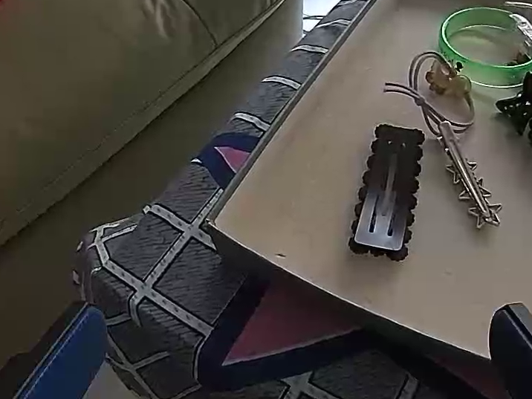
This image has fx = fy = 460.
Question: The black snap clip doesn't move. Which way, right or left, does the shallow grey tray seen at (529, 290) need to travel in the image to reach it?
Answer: left

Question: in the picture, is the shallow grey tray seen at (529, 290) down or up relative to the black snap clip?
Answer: down

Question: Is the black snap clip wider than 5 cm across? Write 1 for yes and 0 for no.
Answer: 0

